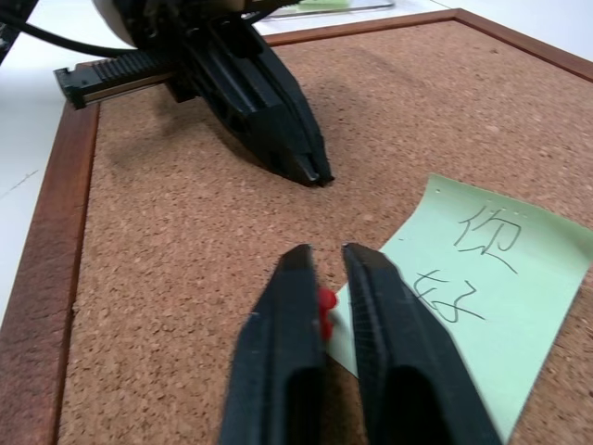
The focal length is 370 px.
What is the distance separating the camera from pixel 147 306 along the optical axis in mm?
105

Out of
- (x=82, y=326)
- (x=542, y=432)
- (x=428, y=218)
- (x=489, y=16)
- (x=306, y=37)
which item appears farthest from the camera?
(x=489, y=16)

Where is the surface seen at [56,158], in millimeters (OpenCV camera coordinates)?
(-107, -29, 163)

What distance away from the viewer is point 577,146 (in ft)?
0.506

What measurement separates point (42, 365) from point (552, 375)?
129mm

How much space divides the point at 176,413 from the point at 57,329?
0.146 feet

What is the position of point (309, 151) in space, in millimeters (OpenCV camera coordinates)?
(7, -27, 137)

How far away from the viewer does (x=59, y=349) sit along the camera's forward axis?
96mm

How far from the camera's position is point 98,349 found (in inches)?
3.78

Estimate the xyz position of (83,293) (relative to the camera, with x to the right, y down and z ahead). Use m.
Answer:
(-0.064, 0.022, 0.110)

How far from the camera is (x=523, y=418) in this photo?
0.264 feet

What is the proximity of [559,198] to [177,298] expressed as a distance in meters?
0.138

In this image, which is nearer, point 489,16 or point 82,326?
point 82,326

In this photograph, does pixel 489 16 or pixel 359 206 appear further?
pixel 489 16

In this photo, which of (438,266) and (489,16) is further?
(489,16)

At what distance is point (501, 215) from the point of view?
0.412 feet

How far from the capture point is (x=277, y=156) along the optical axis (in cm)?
14.0

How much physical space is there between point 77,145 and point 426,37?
0.772 feet

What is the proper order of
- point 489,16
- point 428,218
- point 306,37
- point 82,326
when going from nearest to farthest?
1. point 82,326
2. point 428,218
3. point 306,37
4. point 489,16

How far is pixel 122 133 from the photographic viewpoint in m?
0.178

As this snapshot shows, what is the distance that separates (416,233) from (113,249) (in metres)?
0.103

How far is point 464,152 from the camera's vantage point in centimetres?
15.3

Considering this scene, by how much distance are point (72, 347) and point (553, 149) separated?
0.632 feet
